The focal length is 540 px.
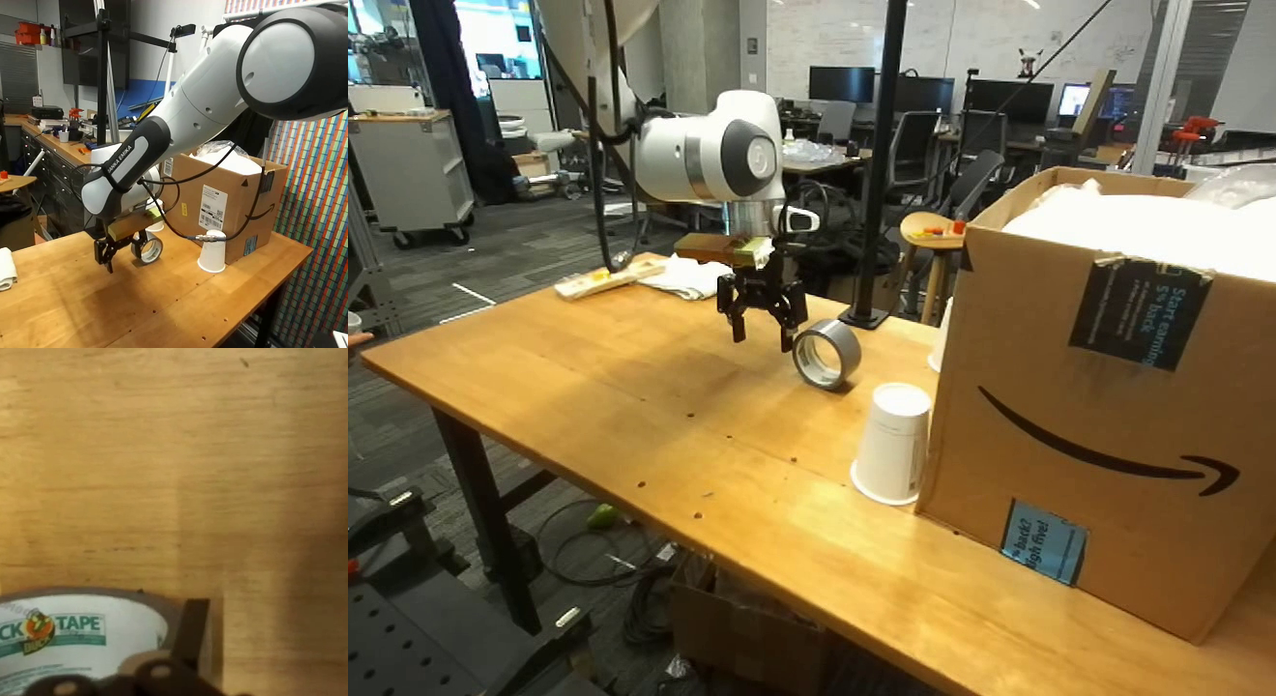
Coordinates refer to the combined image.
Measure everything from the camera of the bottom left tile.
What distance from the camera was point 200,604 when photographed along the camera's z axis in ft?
0.490

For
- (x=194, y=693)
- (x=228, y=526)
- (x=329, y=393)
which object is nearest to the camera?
(x=194, y=693)

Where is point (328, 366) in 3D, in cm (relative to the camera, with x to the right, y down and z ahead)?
(5.2, -5.2, 17.6)

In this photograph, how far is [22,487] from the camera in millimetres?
217

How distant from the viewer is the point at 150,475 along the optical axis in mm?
202

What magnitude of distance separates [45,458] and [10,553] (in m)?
0.042

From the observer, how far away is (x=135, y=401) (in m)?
0.197

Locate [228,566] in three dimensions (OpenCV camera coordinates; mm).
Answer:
(20, 17, 201)

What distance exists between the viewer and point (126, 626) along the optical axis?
0.665 feet

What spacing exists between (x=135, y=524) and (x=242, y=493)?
4.3 centimetres

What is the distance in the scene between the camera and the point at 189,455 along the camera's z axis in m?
0.196

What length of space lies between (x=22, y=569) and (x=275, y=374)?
126mm

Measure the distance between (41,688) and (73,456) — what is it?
114mm

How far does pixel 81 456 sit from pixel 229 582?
72 mm

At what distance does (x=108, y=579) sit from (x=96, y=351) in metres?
0.084

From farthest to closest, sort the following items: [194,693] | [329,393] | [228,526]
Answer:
[228,526] → [329,393] → [194,693]

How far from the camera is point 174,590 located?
0.685 ft

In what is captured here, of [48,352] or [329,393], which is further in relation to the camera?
[48,352]

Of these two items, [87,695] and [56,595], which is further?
[56,595]

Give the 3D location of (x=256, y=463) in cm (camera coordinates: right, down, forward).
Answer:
(3.0, -2.1, 18.9)

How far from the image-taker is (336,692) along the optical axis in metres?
0.199

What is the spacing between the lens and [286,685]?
204mm

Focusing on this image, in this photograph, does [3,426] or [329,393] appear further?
[3,426]
